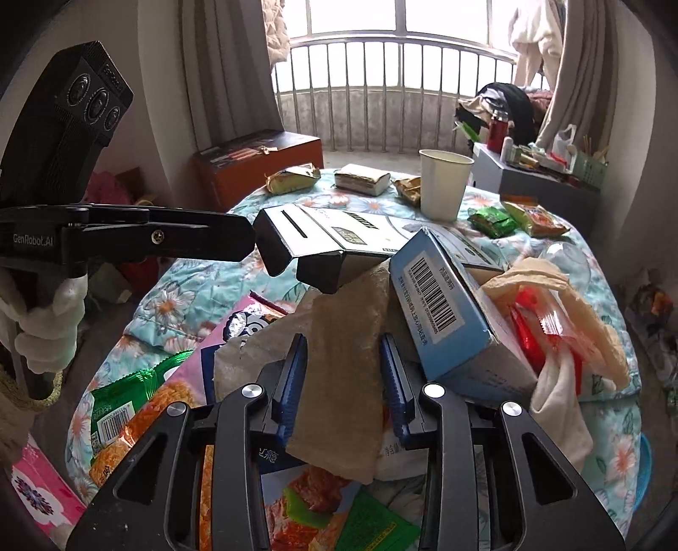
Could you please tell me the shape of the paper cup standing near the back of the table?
It is round and tapered, with an open top that is wider than its base.

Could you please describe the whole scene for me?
A surface covered with a floral cloth is cluttered with boxes, bags, colourful snack-style packets and a cup. A black two-fingered gripper reaches in from the bottom, while another black device is held by a gloved hand on the left. Behind them, a bright window with railings is framed by curtains, and more household items are piled on the right.

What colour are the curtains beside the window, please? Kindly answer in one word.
Grey

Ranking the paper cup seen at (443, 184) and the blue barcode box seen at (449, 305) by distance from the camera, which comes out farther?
the paper cup

